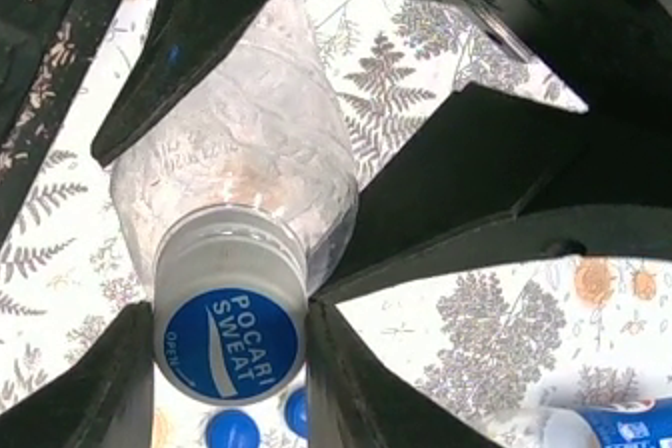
(1) Determine the physical width of the white cap at pixel (229, 297). (in centimetres) Round it.
Solution: roughly 3 cm
(2) Between the white cap at pixel (229, 297) and the bottle at pixel (233, 197), which is nearer the lens?
Solution: the white cap
(3) Estimate how far the bottle at pixel (233, 197) lies from the white cap at pixel (229, 297) in the physical scene. (in centimetres) Round it.
Solution: roughly 3 cm
